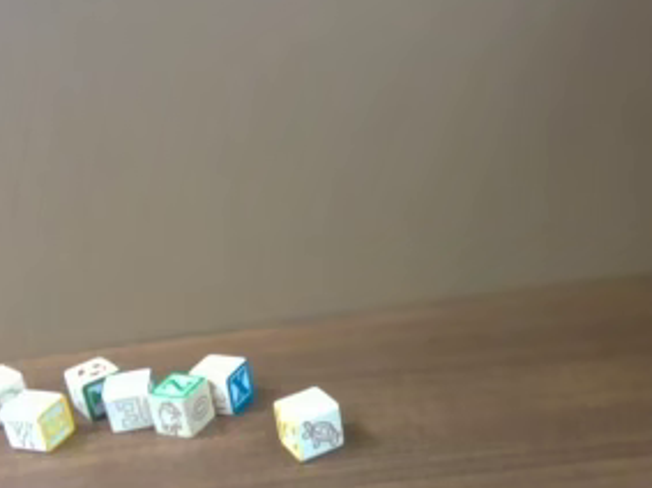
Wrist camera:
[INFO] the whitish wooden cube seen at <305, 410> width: 40 mm
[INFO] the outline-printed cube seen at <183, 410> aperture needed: 40 mm
